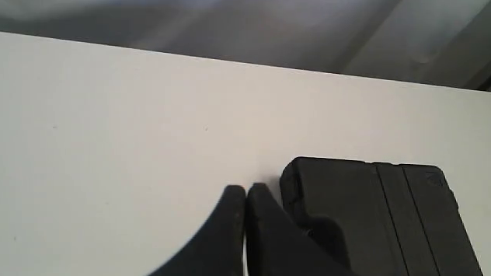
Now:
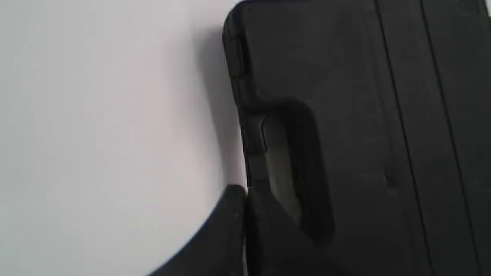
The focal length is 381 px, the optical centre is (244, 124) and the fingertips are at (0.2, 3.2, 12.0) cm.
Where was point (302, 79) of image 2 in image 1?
[334, 206]
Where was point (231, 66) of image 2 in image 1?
[285, 198]
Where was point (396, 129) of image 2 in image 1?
[396, 248]
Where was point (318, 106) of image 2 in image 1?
[344, 225]
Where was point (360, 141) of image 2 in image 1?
[373, 252]
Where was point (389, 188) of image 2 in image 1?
out of view
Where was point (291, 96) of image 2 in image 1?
[327, 216]
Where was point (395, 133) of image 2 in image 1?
[395, 251]
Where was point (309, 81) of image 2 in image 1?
[338, 208]
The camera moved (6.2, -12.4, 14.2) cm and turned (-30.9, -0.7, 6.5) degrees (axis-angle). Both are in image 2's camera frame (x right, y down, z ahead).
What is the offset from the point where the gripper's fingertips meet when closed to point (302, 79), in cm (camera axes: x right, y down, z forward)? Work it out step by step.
In image 1: (334, 206)
Lens distortion: small
Without the rotation = (334, 206) rotated by (30.9, 0.7, -6.5) degrees = (340, -17)
Parallax in y = -17 − 79 = -96 px
Pixels from centre = -17 − 124 = -141 px
Depth = (focal length × move down − pixels from centre × move ahead) / parallax = (381 × (-12.4) − (-141) × 14.2) / (-96) = (-4724.4 − (-2002.2)) / (-96) = -2722.2 / (-96) = 28.4 cm
Right of the camera = (x − centre x) × depth / focal length = (302 − 244) × 28.4 / 381 = 4.3 cm
Down from the camera = (y − centre y) × depth / focal length = (79 − 124) × 28.4 / 381 = -3.4 cm
From the fingertips = (right, down, depth) − fingertips = (4.3, -3.4, 28.4) − (0.2, 3.2, 12.0) = (4.1, -6.6, 16.4) cm
Would closing now pinch that exact spot? no
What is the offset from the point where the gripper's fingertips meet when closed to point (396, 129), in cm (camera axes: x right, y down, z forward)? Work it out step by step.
In image 1: (396, 248)
Lens distortion: small
Without the rotation = (396, 248) rotated by (30.9, 0.7, -6.5) degrees = (401, 19)
Parallax in y = 19 − 129 = -110 px
Pixels from centre = 19 − 124 = -105 px
Depth = (focal length × move down − pixels from centre × move ahead) / parallax = (381 × (-12.4) − (-105) × 14.2) / (-110) = (-4724.4 − (-1491)) / (-110) = -3233.4 / (-110) = 29.4 cm
Right of the camera = (x − centre x) × depth / focal length = (396 − 244) × 29.4 / 381 = 11.7 cm
Down from the camera = (y − centre y) × depth / focal length = (129 − 124) × 29.4 / 381 = 0.4 cm
From the fingertips = (right, down, depth) − fingertips = (11.7, 0.4, 29.4) − (0.2, 3.2, 12.0) = (11.5, -2.8, 17.4) cm
Would closing now pinch that exact spot? no
